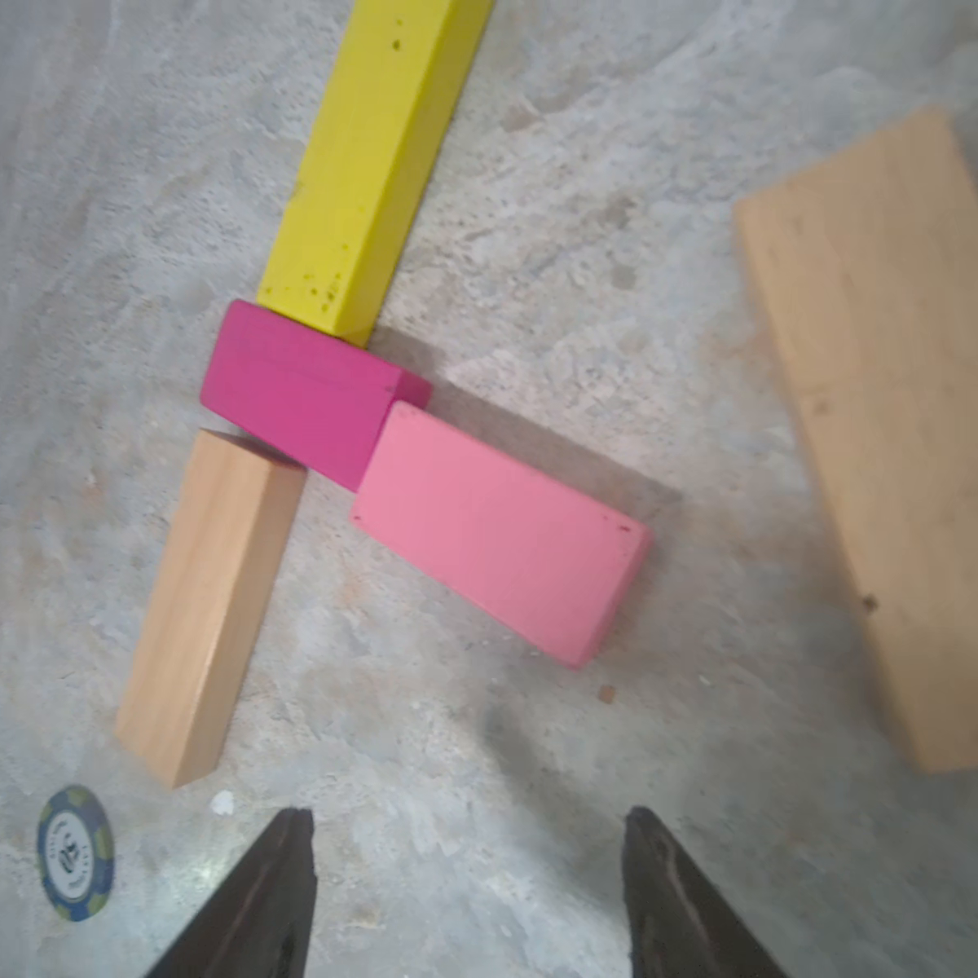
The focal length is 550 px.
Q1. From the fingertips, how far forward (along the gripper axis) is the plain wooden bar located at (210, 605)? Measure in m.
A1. 0.060 m.

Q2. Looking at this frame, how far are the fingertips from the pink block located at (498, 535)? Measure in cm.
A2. The pink block located at (498, 535) is 5.0 cm away.

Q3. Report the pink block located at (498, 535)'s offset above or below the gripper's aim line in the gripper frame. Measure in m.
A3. The up/down offset of the pink block located at (498, 535) from the tool axis, in the tool frame, is 0.035 m up.

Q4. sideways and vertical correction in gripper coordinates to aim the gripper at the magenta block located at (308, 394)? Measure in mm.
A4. To center the magenta block located at (308, 394) on the tool axis, the gripper moves 39 mm to the left and 53 mm up.

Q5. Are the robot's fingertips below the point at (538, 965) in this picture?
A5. No.

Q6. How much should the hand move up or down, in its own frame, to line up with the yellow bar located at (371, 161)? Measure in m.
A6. The up/down move of the end effector in its own frame that lines it up with the yellow bar located at (371, 161) is 0.100 m up.

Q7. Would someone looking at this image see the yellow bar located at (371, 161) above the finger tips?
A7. Yes.

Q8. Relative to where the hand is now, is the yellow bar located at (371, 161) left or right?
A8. Should be left.

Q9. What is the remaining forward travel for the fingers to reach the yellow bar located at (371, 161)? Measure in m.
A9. Close to 0.089 m.

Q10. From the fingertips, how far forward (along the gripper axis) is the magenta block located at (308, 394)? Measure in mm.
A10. About 71 mm, forward only.

